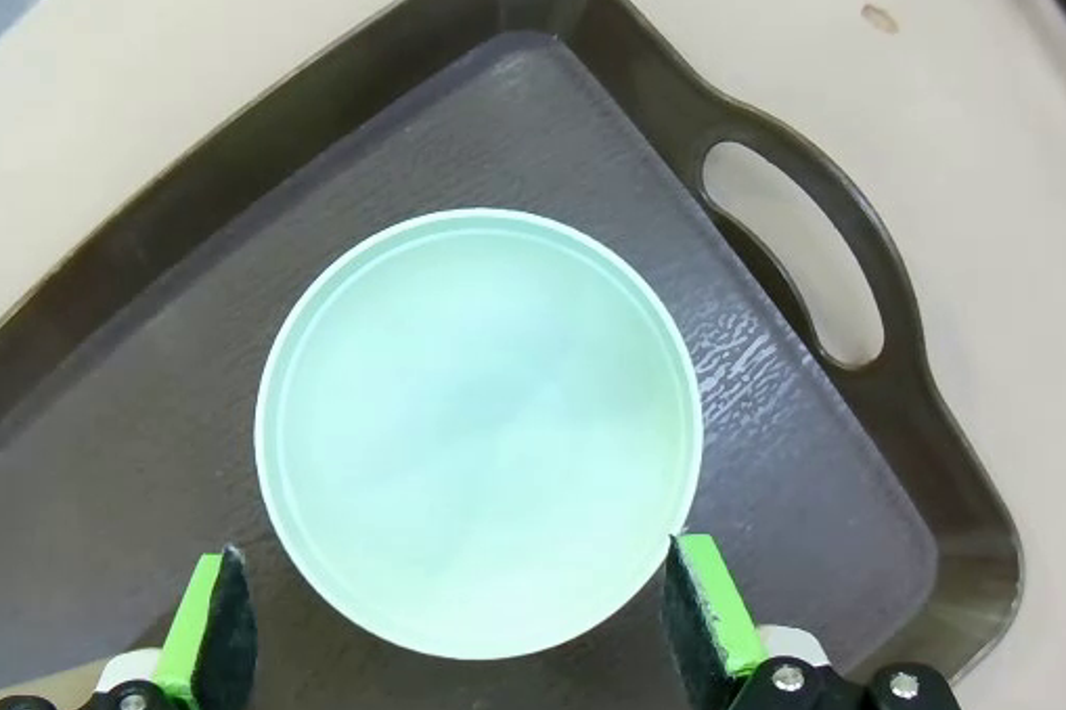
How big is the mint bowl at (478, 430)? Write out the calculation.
Physical span ≈ 11.4 cm
Edges: (479, 208), (479, 658)
Span in the image = 658 - 208 = 450 px
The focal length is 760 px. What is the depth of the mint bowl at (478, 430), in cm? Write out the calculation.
Depth = focal length × physical span / span in the image = 760 × 11.4 / 450 = 19.3 cm
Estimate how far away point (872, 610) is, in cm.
22.5
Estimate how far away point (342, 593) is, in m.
0.185
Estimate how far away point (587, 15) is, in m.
0.242
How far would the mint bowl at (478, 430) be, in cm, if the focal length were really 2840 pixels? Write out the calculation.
Depth = focal length × physical span / span in the image = 2840 × 11.4 / 450 = 71.9 cm
